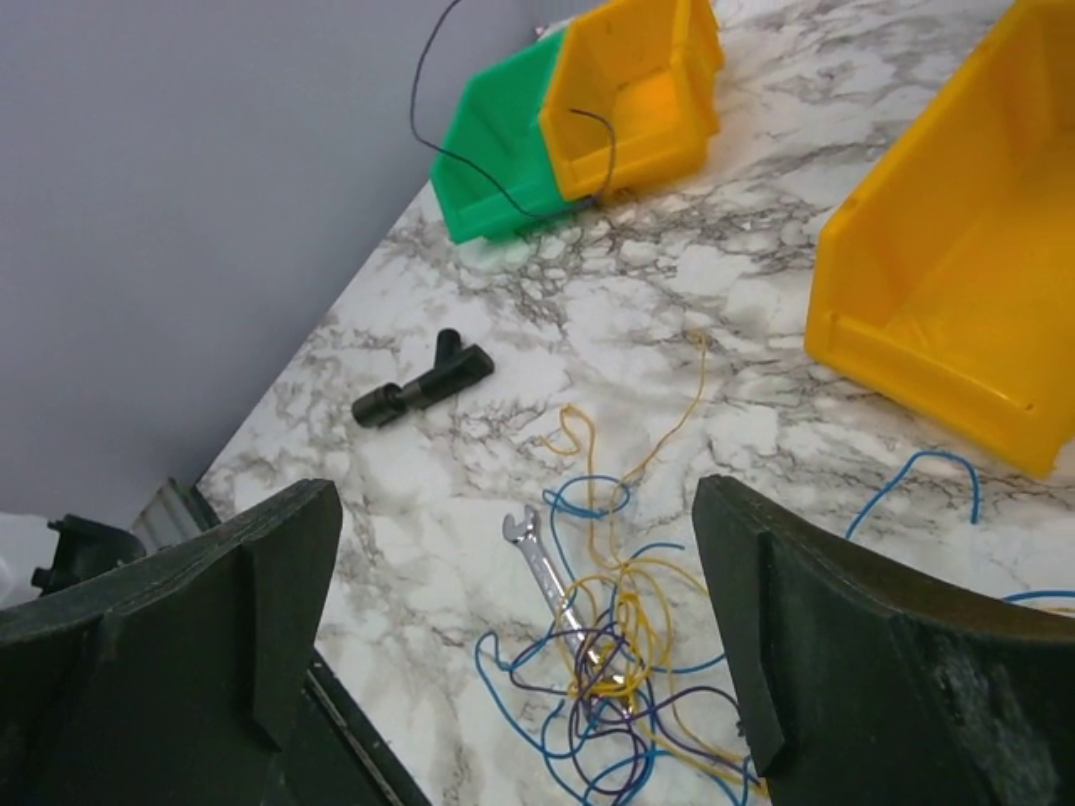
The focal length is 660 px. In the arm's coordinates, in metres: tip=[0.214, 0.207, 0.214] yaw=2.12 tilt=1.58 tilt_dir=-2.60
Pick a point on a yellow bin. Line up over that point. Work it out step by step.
Yellow bin: at (943, 303)
Going straight down, the gripper lands at: (783, 711)
Offset right in the picture ≈ 0.128 m
Offset up in the picture ≈ 0.169 m
Picture right, in the arm's axes = (cos(yaw), sin(yaw)) = (cos(2.12), sin(2.12)) = (-0.522, 0.853)
Picture up, in the arm's axes = (-sin(yaw), cos(yaw)) = (-0.853, -0.522)
Move = offset right × picture right + offset up × picture up = 0.128 × (-0.522, 0.853) + 0.169 × (-0.853, -0.522) = (-0.211, 0.021) m
Target = tip + move = (0.214, 0.207) + (-0.211, 0.021) = (0.003, 0.228) m
Distance to move = √((-0.211)² + 0.021²) = 0.212 m
Lined up already (within 0.02 m)? 0.212 ≥ 0.02, so no
